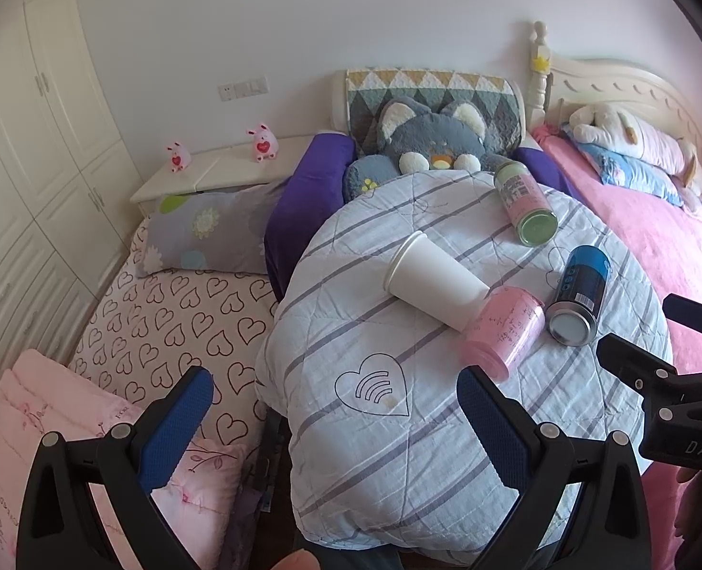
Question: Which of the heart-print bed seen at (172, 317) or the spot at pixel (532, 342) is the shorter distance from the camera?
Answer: Pretty sure it's the spot at pixel (532, 342).

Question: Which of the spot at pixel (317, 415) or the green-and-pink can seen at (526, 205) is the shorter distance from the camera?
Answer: Pretty sure it's the spot at pixel (317, 415).

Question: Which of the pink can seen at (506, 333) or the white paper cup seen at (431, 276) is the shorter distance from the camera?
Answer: Pretty sure it's the pink can.

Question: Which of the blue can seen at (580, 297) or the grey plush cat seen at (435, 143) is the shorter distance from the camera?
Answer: Pretty sure it's the blue can.

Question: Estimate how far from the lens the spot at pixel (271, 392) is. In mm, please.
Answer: About 384 mm from the camera.

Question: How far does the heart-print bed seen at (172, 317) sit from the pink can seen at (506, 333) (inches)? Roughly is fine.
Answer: They're about 38 in apart.

